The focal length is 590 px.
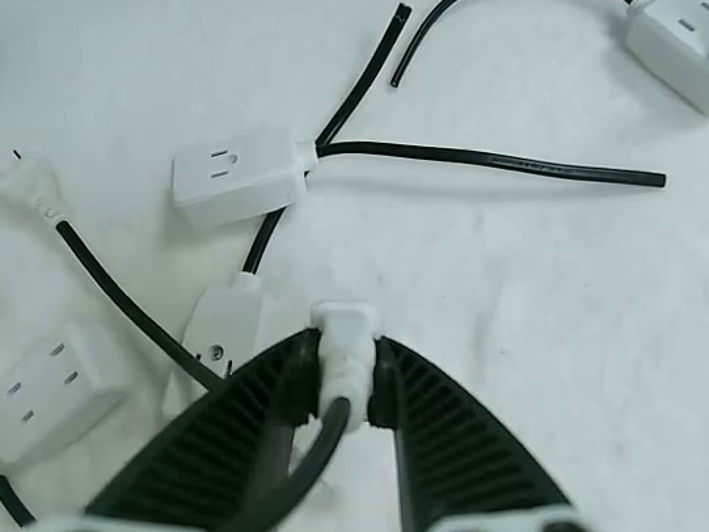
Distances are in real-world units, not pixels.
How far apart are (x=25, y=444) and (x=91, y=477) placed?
0.089ft

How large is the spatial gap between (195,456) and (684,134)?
217mm

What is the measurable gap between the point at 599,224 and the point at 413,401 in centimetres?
14.1

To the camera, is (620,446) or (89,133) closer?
(620,446)

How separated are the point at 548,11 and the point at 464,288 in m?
0.130

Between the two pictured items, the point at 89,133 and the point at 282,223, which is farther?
the point at 89,133

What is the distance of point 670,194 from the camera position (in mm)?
220

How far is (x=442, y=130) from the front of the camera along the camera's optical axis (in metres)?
0.244

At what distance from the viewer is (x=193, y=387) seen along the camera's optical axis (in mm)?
200

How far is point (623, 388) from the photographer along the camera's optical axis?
0.200m

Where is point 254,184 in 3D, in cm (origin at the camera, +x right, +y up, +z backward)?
(-3.6, 3.0, -21.8)

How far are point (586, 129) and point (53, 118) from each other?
235 mm

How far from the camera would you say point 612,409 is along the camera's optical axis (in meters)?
0.198

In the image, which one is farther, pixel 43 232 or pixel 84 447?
pixel 43 232

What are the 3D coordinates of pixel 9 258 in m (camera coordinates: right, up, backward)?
(-0.147, 0.003, -0.254)

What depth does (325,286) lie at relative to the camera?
0.748ft

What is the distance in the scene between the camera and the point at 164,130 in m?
0.264

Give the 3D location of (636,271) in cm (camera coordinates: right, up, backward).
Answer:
(10.0, -0.2, -21.3)

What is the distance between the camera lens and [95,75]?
28.2 centimetres

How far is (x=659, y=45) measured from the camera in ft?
0.743

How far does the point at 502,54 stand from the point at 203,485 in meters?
0.221

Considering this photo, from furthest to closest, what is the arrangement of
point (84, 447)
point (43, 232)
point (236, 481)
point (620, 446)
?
point (43, 232), point (84, 447), point (620, 446), point (236, 481)

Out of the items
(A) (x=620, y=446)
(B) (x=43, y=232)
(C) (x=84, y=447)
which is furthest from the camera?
(B) (x=43, y=232)
